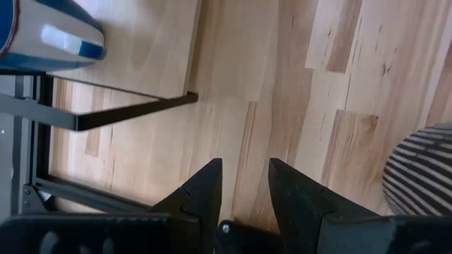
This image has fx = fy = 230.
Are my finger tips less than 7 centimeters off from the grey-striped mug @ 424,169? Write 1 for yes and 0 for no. 0
